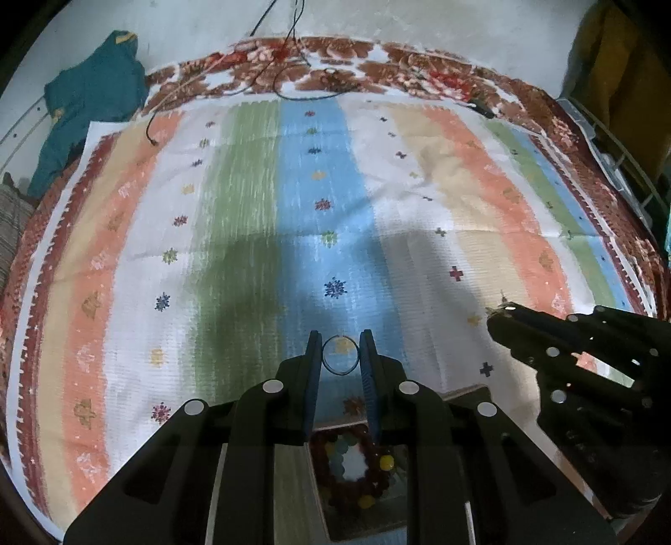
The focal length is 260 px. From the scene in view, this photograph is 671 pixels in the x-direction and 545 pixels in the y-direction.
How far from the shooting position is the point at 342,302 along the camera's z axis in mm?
252

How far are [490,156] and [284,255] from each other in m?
0.46

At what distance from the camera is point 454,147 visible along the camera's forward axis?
1.345ft

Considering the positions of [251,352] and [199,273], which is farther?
[199,273]

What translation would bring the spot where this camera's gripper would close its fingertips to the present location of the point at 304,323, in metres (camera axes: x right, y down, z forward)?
(-0.033, 0.009, 0.107)

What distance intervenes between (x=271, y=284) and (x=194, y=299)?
0.08 m

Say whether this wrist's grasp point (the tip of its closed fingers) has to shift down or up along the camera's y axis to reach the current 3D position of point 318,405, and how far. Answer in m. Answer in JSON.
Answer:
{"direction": "down", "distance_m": 0.078}

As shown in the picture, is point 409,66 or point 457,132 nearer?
point 457,132

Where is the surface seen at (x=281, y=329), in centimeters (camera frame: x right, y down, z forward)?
(-5.4, 4.9, 23.2)

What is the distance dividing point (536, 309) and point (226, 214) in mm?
418

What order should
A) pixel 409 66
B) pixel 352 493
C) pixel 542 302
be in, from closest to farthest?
1. pixel 352 493
2. pixel 542 302
3. pixel 409 66

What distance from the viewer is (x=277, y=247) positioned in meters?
0.27

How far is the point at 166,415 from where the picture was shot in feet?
0.56

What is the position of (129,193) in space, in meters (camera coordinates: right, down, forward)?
(-0.336, -0.132, 0.293)

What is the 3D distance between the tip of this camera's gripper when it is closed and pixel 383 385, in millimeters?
51

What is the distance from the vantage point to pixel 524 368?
22.5cm

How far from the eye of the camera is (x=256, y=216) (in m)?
0.29

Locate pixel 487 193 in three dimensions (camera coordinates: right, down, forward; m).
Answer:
(0.238, -0.135, 0.355)

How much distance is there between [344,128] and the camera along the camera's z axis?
39.6cm

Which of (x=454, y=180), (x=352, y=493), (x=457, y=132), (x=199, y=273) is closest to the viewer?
(x=352, y=493)

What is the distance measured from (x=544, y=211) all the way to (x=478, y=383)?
375mm

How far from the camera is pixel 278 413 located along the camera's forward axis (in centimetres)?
6.9

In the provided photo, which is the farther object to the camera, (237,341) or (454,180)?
(454,180)

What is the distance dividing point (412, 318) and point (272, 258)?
0.16 metres

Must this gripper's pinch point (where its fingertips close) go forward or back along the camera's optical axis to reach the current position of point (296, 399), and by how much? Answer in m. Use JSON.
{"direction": "back", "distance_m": 0.056}

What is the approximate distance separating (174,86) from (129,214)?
1.611 ft

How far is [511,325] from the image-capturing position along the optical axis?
0.386 ft
